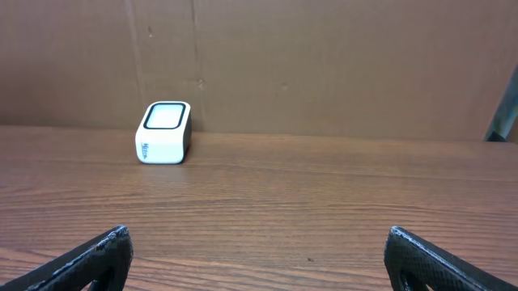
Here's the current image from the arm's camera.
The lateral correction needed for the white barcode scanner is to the left.
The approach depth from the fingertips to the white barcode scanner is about 37.5 centimetres.
